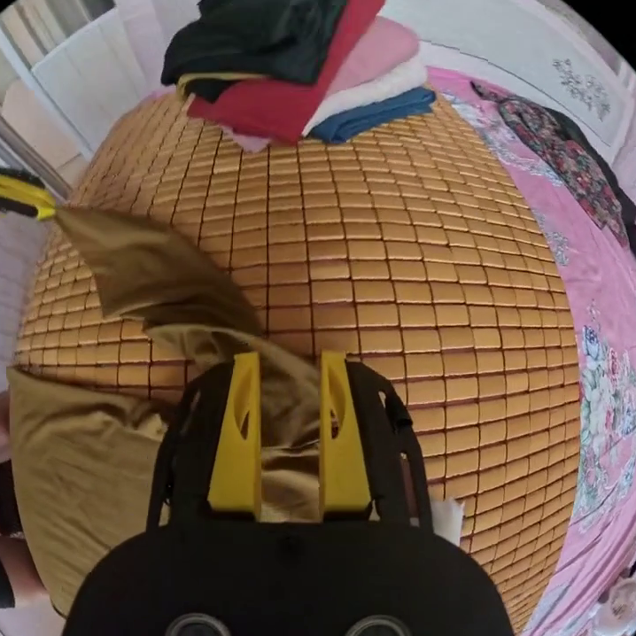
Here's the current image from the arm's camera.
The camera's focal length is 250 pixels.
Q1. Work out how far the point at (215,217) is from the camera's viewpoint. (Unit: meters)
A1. 0.284 m.

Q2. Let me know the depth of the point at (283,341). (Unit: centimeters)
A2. 23.0 cm.

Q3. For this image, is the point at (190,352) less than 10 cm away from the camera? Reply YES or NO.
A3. NO.

